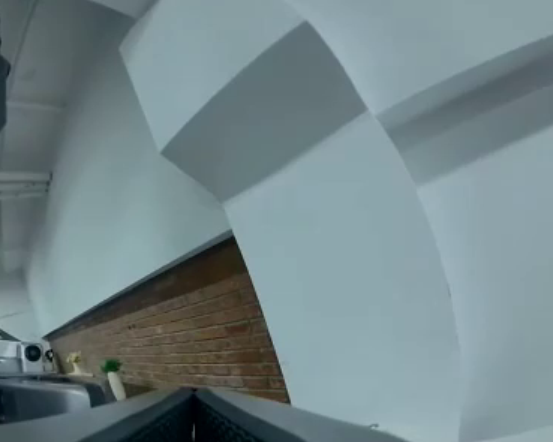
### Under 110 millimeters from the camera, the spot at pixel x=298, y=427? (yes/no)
yes

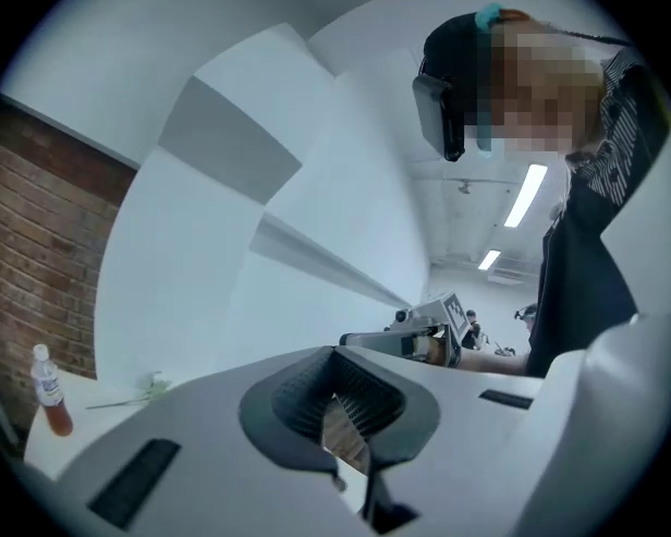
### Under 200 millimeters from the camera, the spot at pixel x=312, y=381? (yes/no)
yes

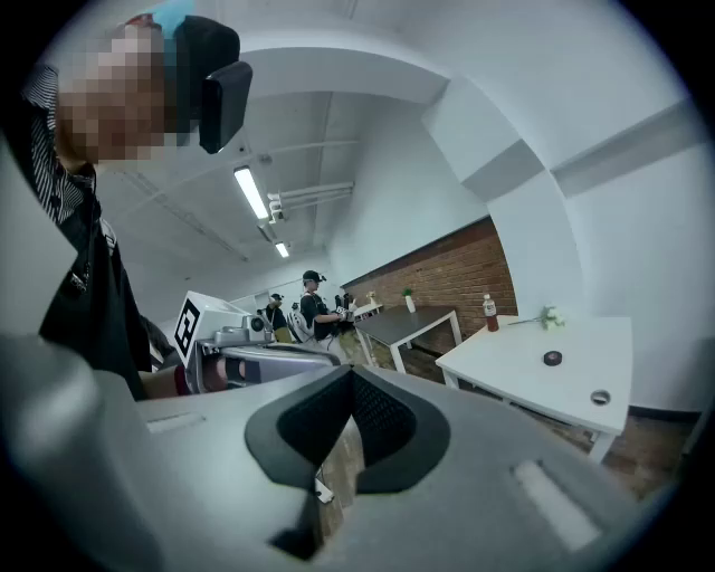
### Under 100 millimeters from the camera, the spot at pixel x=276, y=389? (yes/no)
yes

